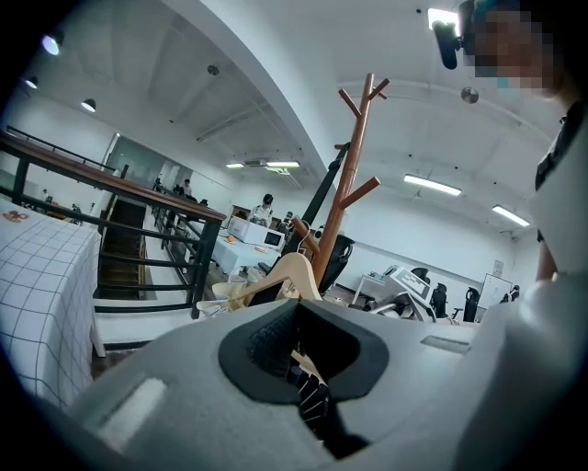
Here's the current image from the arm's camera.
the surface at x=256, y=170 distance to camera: 516.2 cm
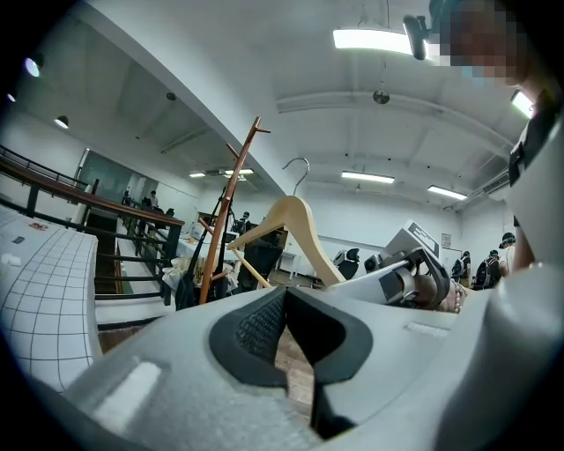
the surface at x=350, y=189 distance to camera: 399.9 cm
